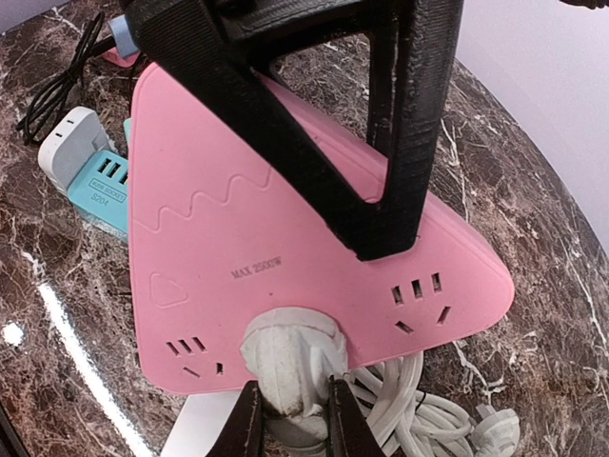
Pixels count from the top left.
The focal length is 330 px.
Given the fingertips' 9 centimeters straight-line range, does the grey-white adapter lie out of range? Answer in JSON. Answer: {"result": true}
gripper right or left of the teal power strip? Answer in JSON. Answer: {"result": "right"}
